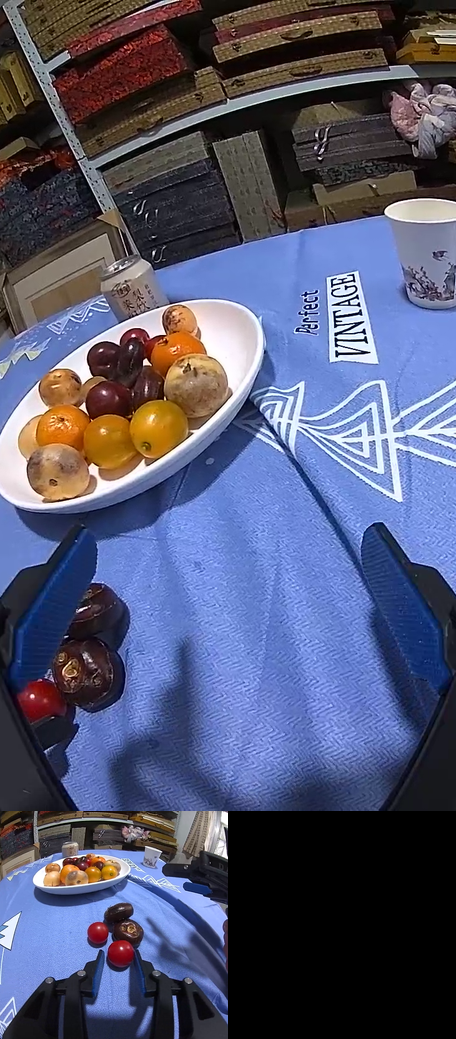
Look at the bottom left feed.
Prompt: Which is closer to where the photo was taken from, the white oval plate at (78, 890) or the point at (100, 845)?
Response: white oval plate at (78, 890)

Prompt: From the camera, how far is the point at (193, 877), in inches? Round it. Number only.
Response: 3

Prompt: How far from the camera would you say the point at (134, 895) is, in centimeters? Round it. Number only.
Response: 22

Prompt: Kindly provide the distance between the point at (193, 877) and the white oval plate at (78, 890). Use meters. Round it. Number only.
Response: 0.17

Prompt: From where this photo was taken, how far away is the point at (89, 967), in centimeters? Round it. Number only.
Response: 9

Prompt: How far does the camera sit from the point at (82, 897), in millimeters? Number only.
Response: 200

